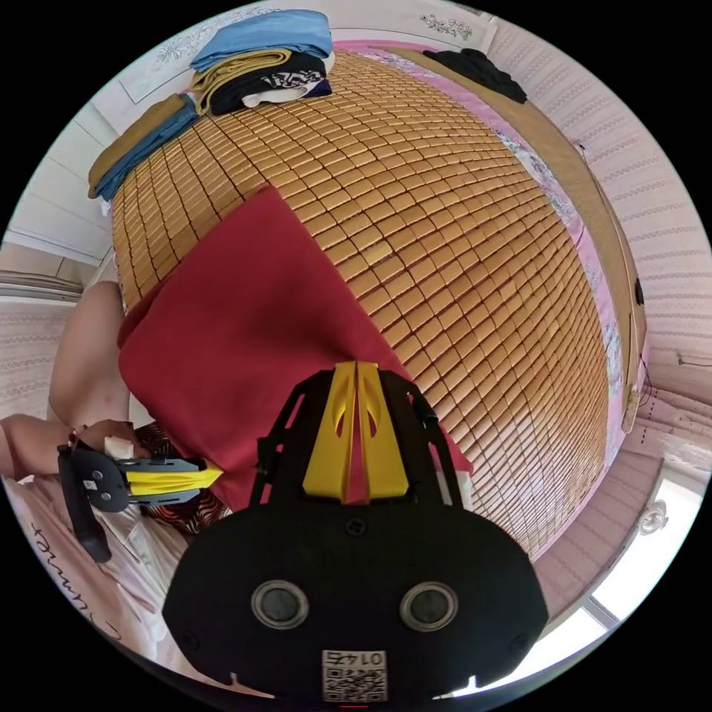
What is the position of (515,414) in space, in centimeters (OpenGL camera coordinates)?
(27.3, -8.8, -29.3)

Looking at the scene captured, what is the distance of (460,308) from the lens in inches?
10.31

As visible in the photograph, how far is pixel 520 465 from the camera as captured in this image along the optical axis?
0.311 meters

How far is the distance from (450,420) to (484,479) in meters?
0.157

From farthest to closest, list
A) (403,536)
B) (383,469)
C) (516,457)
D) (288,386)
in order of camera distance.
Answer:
(516,457) > (288,386) > (383,469) > (403,536)

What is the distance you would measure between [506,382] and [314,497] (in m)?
0.342

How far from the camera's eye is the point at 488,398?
281mm

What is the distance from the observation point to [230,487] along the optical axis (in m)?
0.222

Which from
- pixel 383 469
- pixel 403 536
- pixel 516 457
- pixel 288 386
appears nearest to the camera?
pixel 403 536

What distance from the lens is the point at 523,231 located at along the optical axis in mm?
260

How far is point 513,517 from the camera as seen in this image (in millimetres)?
329

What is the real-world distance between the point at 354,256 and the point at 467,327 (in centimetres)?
18.1

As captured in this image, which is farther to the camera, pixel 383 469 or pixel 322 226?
pixel 322 226

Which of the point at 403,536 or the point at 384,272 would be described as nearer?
the point at 403,536

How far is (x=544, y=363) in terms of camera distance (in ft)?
0.953

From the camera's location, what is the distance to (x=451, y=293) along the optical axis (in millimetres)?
258

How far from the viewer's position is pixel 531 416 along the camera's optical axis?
0.982ft

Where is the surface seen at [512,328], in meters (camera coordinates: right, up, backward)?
(0.248, 0.056, -0.276)

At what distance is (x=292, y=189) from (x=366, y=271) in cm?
15.6

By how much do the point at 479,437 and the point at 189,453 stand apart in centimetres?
42.5

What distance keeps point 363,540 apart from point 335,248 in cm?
26.3

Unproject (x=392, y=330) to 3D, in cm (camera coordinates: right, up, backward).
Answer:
(4.4, 4.1, -25.2)

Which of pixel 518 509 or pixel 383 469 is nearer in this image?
pixel 383 469
